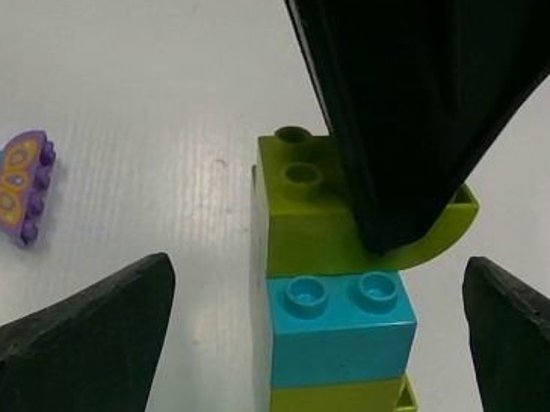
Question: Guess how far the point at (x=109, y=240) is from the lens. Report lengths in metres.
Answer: About 0.376 m

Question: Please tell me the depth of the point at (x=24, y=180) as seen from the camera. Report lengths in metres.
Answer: About 0.342 m

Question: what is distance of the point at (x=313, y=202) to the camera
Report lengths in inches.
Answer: About 4.9 in

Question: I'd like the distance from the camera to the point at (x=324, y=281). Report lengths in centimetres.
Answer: About 13.3 cm

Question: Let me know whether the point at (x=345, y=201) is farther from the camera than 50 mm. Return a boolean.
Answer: True

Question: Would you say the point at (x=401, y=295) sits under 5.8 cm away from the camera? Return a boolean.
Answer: False

